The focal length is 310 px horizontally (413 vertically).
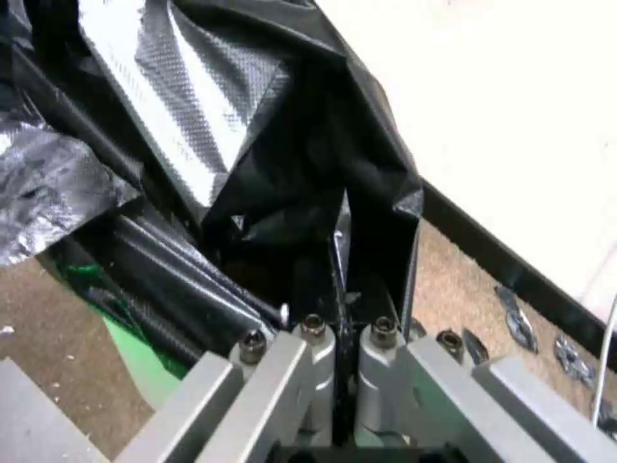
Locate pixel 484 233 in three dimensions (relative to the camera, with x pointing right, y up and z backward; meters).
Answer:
(0.328, -0.002, -0.587)

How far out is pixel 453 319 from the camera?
1.724 ft

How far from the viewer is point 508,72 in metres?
0.441

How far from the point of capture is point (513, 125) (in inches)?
18.55

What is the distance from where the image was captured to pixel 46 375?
335 mm

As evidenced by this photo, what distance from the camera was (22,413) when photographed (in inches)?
12.44

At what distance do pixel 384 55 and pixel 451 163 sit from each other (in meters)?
0.185

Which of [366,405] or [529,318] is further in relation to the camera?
[529,318]

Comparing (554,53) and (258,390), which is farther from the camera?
(554,53)

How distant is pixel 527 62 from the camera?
424 millimetres

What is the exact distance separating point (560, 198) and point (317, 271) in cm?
53.6

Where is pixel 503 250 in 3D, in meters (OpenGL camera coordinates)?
(0.360, -0.026, -0.582)

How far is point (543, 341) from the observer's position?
555 millimetres

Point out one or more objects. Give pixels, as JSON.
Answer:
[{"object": "bag", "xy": [258, 161]}]

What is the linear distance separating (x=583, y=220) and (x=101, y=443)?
0.688 m

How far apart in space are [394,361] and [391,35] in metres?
0.504

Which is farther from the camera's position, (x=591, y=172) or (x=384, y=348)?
(x=591, y=172)

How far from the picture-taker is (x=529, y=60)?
1.381 feet
